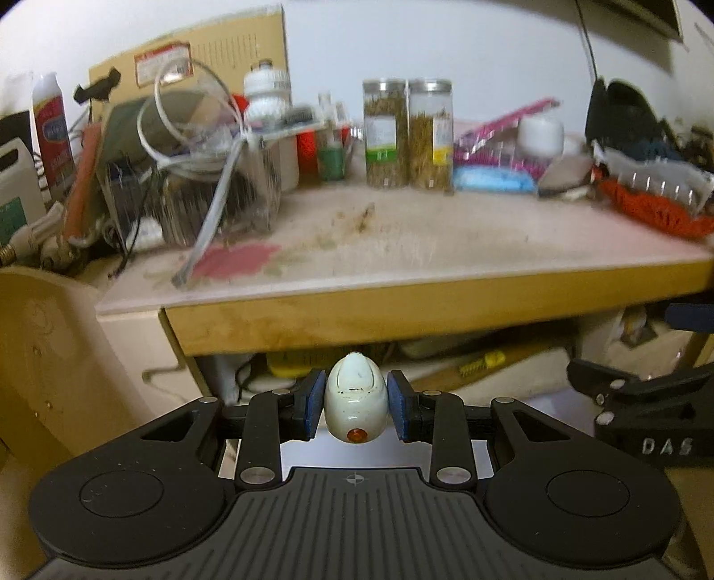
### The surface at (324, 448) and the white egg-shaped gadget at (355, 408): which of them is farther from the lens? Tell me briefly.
The surface at (324, 448).

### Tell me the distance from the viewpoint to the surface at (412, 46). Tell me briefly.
Roughly 45.0 centimetres.

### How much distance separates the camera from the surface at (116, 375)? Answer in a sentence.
It's 28.0 centimetres away.

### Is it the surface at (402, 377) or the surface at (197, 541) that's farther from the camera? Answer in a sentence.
The surface at (402, 377) lies farther out.

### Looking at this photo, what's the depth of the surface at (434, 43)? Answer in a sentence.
The surface at (434, 43) sits about 44.5 centimetres away.

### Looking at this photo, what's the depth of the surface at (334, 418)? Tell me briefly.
Looks like 12.7 centimetres.

